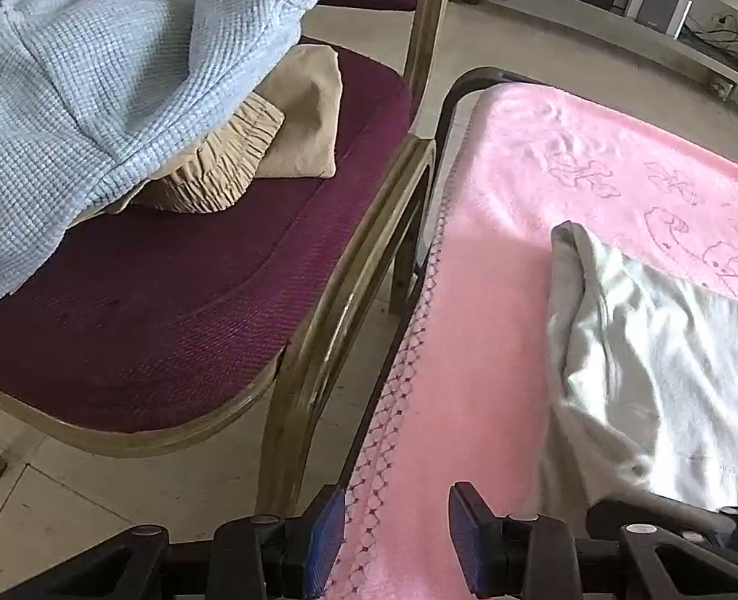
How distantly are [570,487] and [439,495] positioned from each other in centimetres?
6.0

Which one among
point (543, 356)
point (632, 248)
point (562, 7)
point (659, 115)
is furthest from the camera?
point (562, 7)

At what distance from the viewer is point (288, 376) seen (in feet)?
0.851

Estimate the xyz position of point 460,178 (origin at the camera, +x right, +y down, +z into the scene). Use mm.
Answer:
(67, -91, 393)

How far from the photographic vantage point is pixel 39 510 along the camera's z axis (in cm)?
54.1

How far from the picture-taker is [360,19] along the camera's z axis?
5.597ft

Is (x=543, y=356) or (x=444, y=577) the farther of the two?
(x=543, y=356)

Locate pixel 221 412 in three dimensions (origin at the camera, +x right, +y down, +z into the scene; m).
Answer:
(-0.064, 0.048, 0.225)

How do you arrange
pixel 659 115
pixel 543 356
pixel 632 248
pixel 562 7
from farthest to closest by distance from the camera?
pixel 562 7, pixel 659 115, pixel 632 248, pixel 543 356

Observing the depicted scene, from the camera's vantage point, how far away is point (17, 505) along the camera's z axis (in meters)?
0.537

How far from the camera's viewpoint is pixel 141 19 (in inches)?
7.68

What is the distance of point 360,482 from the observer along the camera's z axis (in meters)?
0.226

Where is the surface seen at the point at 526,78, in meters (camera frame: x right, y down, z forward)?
(0.173, -0.254, 0.558)

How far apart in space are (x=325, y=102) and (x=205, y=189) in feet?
0.253

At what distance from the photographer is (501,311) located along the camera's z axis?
0.302 meters

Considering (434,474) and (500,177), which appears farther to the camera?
(500,177)

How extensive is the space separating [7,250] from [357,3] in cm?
37.6

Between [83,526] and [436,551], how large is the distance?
1.728 ft

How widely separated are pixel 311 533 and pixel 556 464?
16.3 cm

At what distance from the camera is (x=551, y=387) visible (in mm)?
257

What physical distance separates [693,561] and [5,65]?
0.263m

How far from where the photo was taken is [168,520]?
1.853ft

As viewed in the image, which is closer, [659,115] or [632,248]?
[632,248]
